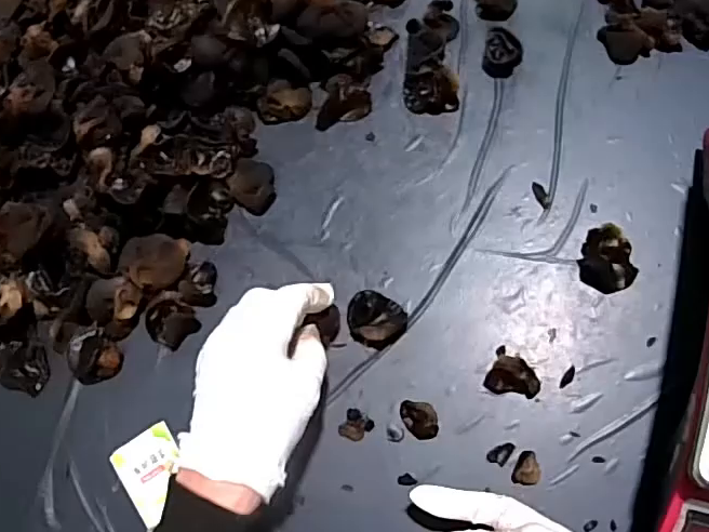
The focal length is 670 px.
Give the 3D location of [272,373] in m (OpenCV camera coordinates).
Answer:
(-0.046, 0.060, 0.366)

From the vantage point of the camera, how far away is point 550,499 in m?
0.399

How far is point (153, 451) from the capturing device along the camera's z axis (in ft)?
1.488

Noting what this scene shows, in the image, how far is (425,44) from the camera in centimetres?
49.6

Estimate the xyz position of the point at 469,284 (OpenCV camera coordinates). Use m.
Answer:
(0.079, 0.012, 0.452)

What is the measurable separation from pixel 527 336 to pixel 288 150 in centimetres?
22.6

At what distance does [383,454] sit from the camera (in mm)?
429

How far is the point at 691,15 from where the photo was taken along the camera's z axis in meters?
0.465

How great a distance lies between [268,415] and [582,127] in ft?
1.017

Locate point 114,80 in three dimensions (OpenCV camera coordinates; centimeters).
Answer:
(-17.2, -14.2, 45.6)

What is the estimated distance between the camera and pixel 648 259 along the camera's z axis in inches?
17.19

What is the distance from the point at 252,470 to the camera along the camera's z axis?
1.122 feet

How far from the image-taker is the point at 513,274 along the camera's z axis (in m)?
0.449

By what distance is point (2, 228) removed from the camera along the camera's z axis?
458mm
